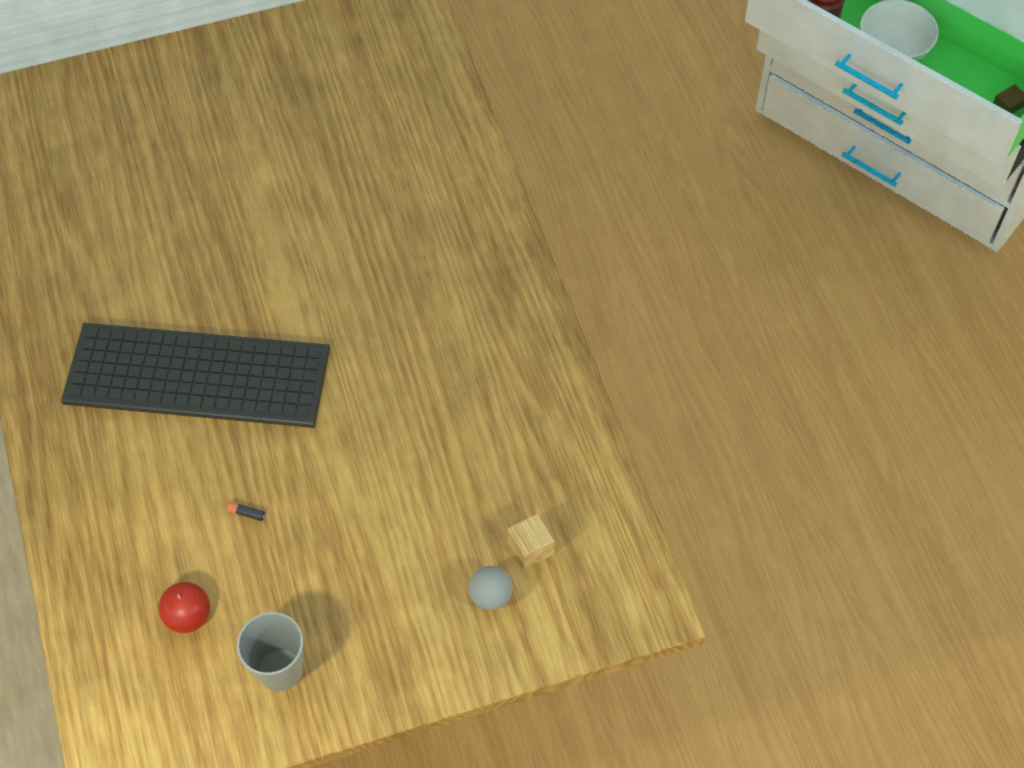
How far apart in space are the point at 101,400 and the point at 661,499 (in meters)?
1.215

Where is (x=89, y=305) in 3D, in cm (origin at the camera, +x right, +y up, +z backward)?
(-61.4, 11.4, -231.2)

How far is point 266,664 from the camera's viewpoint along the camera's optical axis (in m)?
2.033

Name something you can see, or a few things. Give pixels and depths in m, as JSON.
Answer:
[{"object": "battery", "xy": [246, 511], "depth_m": 2.130}, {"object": "block", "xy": [530, 541], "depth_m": 2.071}]

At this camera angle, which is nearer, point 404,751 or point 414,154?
point 414,154

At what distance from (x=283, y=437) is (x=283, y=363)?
11.0 cm

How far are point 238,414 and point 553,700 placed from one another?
37.51 inches

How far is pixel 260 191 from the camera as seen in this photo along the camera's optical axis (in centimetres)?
241.1

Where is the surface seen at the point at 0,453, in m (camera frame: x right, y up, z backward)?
(-0.916, -0.124, -2.851)

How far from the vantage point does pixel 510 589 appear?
204.5 cm

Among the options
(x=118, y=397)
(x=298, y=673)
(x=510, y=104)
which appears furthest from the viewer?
(x=510, y=104)

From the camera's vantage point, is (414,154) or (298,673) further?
(414,154)

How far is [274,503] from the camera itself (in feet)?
7.057

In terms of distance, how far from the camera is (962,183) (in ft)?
10.654

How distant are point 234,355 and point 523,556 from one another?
0.518m

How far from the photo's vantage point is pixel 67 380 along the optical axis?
87.91 inches

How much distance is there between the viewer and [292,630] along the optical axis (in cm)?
198.5

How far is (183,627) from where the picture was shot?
2022 millimetres
